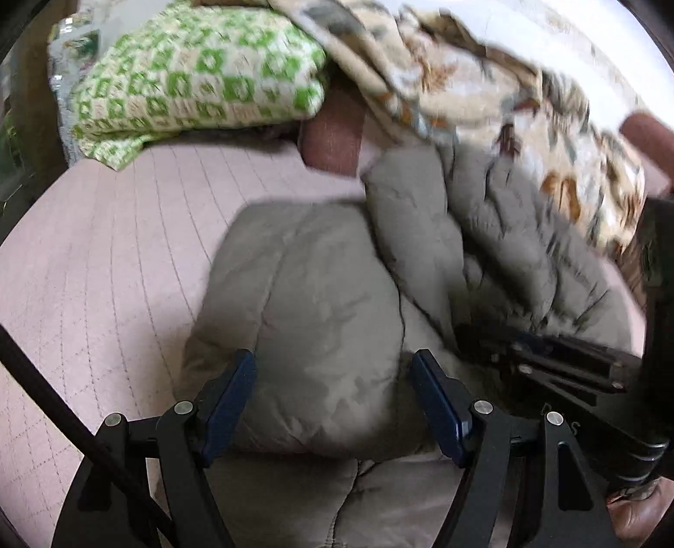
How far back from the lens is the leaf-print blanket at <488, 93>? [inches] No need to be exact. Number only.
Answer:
12
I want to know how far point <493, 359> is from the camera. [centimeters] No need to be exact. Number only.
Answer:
12
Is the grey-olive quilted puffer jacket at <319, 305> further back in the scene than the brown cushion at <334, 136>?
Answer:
No
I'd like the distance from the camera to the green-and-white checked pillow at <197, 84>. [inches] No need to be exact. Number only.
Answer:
10
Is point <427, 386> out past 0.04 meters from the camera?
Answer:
Yes
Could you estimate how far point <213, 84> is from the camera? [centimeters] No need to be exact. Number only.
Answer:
25
